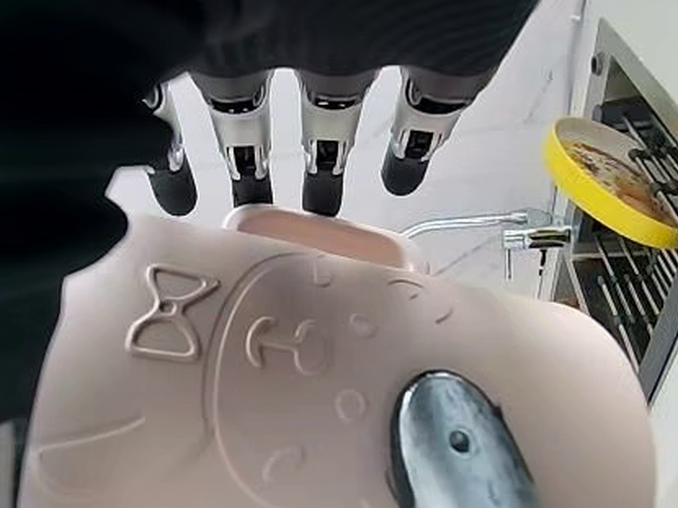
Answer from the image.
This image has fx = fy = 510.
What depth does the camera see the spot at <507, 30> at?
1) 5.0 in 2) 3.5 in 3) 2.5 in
2

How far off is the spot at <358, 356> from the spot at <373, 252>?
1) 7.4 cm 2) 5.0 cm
2

